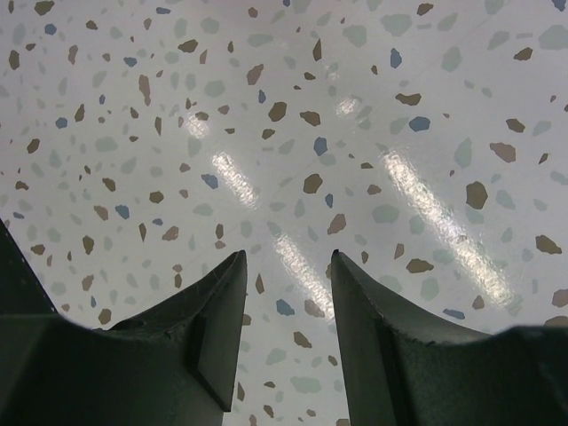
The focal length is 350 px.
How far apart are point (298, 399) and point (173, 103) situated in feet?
0.980

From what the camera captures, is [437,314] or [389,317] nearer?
[389,317]

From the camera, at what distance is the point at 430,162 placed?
0.906ft

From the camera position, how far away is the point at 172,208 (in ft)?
1.105

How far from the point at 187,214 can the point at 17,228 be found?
0.219 metres

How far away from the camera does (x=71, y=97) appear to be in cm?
36.3

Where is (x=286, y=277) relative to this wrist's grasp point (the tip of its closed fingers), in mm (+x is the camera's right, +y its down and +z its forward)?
(-3, 34, 161)

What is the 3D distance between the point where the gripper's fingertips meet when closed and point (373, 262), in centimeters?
15.8

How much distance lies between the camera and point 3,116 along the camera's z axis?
38.9 centimetres

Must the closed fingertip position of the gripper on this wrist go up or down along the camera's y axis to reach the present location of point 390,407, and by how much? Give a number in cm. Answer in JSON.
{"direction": "down", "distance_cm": 1.9}

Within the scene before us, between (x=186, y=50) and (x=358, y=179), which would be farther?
(x=186, y=50)

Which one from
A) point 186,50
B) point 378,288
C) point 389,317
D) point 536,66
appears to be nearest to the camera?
point 389,317

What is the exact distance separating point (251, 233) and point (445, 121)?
18.7 centimetres

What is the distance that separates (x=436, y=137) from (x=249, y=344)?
0.792 feet

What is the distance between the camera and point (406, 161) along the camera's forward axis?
28.1cm

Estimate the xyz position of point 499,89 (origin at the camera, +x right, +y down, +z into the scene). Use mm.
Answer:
(158, -98, 262)

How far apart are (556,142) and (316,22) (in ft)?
0.688

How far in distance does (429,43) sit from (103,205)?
0.339 m

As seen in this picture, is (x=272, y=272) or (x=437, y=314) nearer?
(x=437, y=314)

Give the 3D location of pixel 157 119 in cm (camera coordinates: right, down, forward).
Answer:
(-13.0, -9.6, 33.8)

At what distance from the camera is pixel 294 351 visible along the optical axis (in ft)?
1.020

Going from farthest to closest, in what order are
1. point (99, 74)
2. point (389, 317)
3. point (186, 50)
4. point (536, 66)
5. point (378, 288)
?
point (99, 74)
point (186, 50)
point (536, 66)
point (378, 288)
point (389, 317)

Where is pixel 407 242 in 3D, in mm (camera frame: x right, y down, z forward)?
(95, 20, 283)

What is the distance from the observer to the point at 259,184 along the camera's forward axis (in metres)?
0.313

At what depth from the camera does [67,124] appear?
36.6 centimetres

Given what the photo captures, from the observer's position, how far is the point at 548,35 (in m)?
0.252

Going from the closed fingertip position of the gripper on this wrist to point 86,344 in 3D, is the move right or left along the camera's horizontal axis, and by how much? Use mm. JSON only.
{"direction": "left", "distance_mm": 22}
